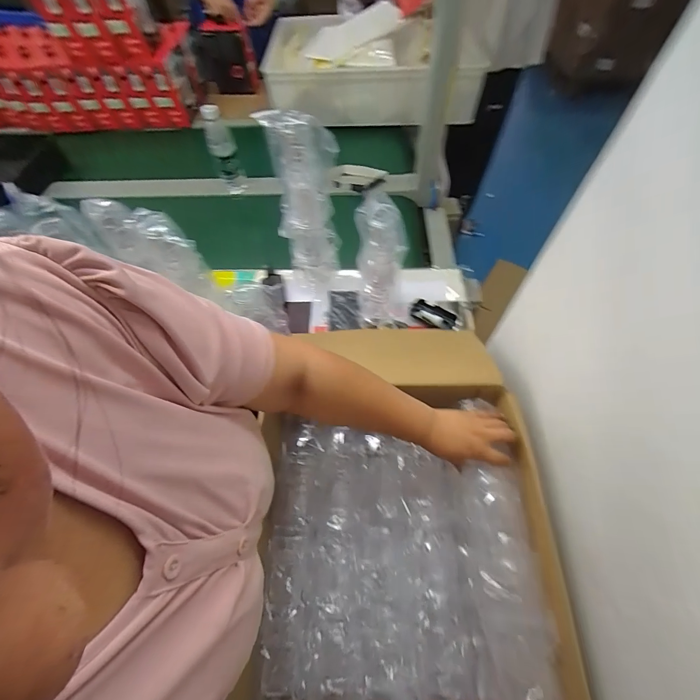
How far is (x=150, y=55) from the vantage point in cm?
107.0

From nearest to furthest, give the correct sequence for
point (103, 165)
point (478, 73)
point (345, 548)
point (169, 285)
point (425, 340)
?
1. point (169, 285)
2. point (345, 548)
3. point (425, 340)
4. point (478, 73)
5. point (103, 165)

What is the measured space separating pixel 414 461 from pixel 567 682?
298mm

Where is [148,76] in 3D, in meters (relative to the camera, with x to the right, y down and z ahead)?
(-0.658, -0.895, 1.132)

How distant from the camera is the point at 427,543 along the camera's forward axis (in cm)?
52.0

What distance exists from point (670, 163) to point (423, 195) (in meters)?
0.781

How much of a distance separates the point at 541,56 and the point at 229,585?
167.8 centimetres

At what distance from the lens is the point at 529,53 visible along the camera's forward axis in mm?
1148

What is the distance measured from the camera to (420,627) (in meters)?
0.488

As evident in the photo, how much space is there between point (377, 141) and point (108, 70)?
915 millimetres

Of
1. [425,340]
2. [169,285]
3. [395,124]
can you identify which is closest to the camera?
[169,285]

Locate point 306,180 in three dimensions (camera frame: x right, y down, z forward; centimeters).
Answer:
(-7.3, -28.5, 58.3)

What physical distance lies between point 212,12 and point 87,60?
470 millimetres

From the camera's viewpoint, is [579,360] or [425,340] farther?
[425,340]

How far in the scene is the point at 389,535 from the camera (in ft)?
1.750

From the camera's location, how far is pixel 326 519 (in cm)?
54.0

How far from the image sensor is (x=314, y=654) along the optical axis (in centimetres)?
46.1

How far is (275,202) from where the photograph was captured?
42.30 inches

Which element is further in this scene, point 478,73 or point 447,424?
point 478,73

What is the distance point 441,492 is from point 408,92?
47.06 inches

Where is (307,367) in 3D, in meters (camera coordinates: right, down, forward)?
(-0.046, 0.019, 0.378)

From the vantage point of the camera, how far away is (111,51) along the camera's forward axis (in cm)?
109.0

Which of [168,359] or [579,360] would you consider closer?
[168,359]
